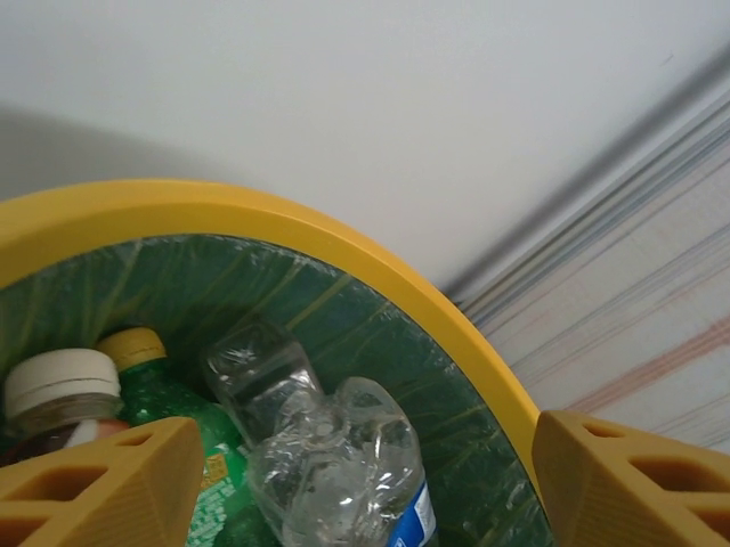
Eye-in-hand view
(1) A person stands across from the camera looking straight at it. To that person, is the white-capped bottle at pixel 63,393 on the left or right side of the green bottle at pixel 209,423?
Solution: right
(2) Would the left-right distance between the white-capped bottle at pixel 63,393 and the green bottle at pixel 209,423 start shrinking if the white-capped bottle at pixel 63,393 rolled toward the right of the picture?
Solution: yes
